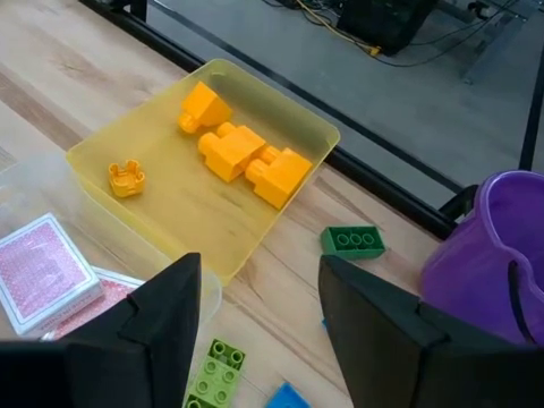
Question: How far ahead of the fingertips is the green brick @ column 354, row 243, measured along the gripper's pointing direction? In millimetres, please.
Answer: 265 mm

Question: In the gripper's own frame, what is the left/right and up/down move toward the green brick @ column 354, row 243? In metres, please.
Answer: right by 0.127 m / down by 0.123 m

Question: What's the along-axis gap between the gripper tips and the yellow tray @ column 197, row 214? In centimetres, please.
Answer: 27.8 cm

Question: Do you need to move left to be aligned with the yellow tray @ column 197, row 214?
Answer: yes

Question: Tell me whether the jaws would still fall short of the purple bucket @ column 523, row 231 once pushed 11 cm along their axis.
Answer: yes

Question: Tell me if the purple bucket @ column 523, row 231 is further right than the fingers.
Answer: yes

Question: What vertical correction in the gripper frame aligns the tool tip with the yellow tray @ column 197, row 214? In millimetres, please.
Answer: down by 95 mm

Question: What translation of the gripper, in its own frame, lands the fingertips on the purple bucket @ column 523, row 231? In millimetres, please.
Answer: right by 302 mm / down by 106 mm / forward by 257 mm

